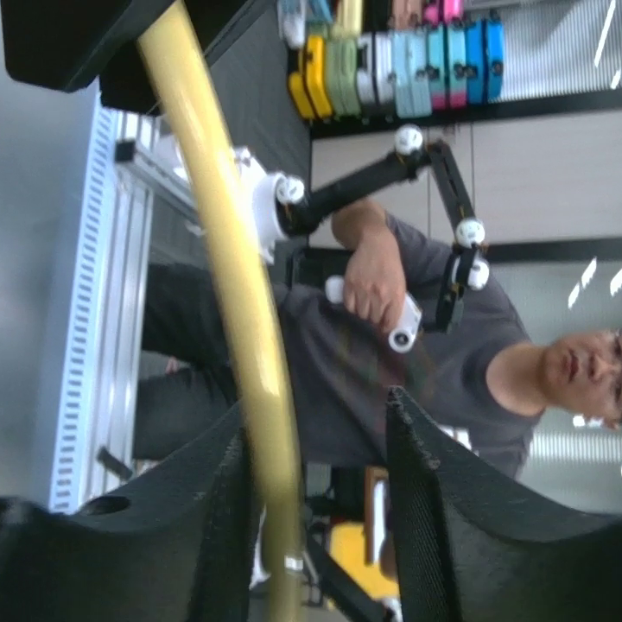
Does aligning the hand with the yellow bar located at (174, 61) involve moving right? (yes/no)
No
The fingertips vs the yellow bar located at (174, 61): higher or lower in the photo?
Lower
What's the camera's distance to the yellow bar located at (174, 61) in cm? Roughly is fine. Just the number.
9
